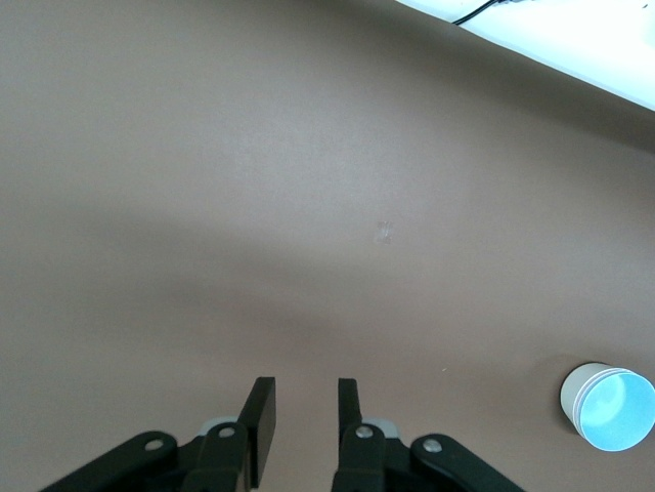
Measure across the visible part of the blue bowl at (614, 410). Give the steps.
Physical size: about 11.5 cm
Edge pixels: (606, 365), (606, 451)
Size in the image = 451 - 365 = 86 px
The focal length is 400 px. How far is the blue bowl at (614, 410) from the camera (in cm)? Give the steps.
Depth = focal length * physical size / size in the image = 400 * 11.5 / 86 = 53.5 cm
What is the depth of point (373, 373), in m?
0.559
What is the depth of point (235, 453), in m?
0.108
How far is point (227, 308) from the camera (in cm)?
52.2
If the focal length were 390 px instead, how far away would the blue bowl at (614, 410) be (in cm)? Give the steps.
Depth = focal length * physical size / size in the image = 390 * 11.5 / 86 = 52.2 cm
